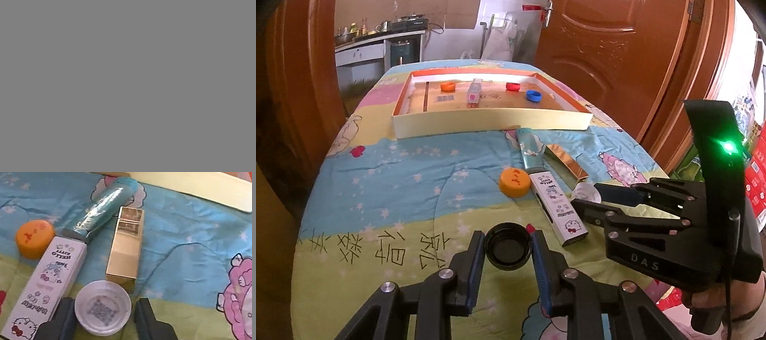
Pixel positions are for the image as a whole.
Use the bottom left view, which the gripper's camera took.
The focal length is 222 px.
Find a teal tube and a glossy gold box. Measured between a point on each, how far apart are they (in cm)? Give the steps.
Teal tube: pixel (108, 208), depth: about 16.9 cm
Glossy gold box: pixel (125, 248), depth: about 13.6 cm
Gap across the image: about 3.3 cm
Depth gap = 16.9 - 13.6 = 3.3 cm
Distance = sqrt(gap across the image^2 + depth gap^2) = sqrt(3.3^2 + 3.3^2) = 4.7 cm
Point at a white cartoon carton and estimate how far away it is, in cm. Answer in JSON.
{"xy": [49, 286], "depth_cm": 12.5}
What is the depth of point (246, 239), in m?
0.163
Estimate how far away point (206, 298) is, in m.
0.131
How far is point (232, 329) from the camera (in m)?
0.118
